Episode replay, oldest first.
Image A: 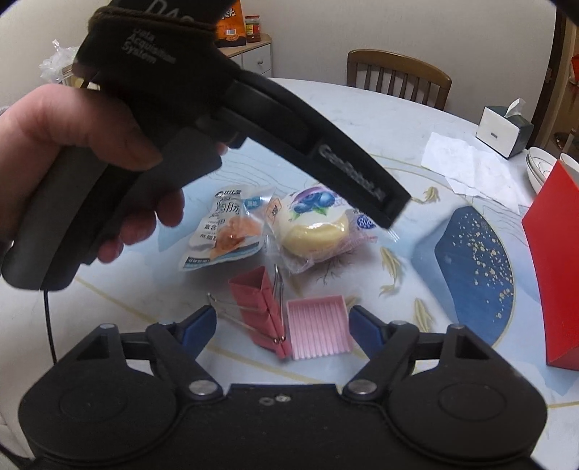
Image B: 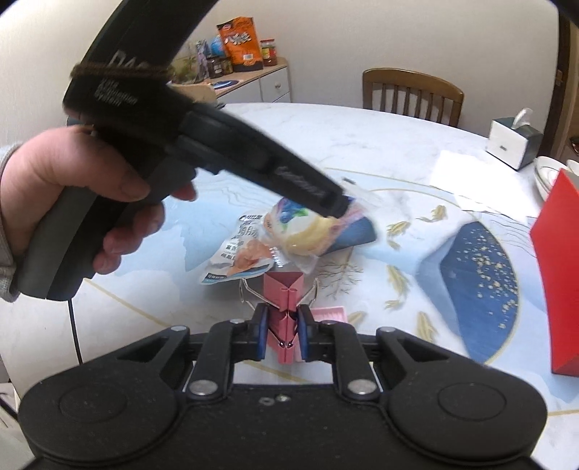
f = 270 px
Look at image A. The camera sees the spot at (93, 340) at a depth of 0.071 meters.
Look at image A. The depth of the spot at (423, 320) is 0.188 meters.
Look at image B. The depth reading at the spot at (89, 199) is 0.106 meters.
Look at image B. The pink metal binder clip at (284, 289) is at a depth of 0.128 meters.
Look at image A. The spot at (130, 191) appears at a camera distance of 0.107 meters.
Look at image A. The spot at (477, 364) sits 0.057 meters from the camera.
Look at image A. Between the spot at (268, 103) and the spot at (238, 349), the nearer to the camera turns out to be the spot at (268, 103).
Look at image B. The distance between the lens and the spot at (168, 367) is 0.065 meters.
